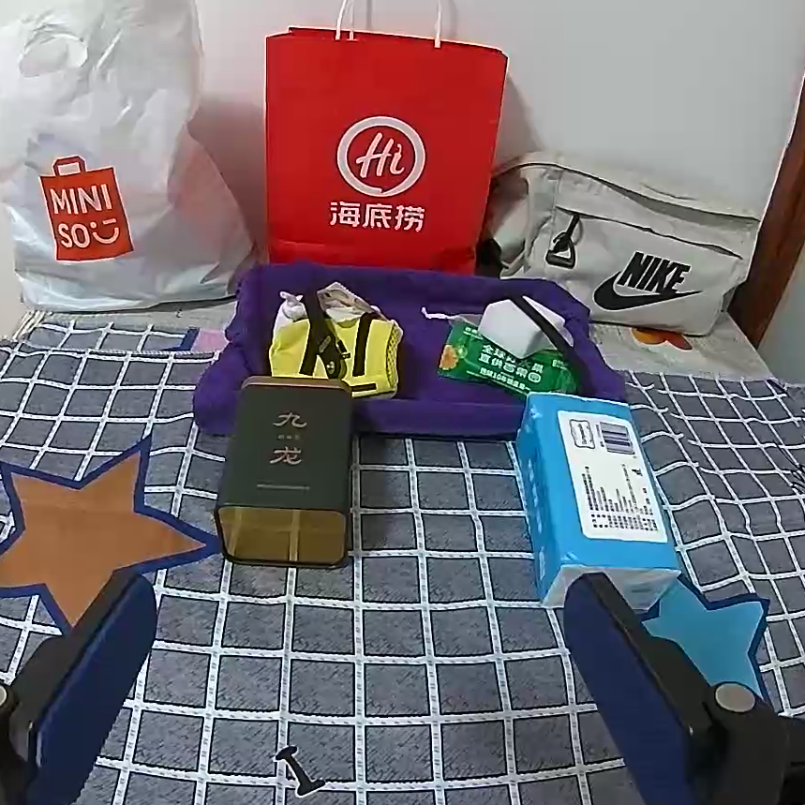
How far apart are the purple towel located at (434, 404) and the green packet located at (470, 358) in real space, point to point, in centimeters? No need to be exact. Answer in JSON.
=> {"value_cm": 9}
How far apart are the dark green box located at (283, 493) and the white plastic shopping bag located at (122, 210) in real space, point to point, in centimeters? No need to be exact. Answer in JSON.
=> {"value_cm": 31}
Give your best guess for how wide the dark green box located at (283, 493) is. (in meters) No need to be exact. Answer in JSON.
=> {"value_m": 0.08}
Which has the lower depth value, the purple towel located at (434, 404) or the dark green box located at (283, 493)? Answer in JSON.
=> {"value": "dark green box"}
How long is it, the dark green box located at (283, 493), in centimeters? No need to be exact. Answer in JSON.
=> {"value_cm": 13}
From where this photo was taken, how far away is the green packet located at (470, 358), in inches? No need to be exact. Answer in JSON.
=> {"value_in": 20}
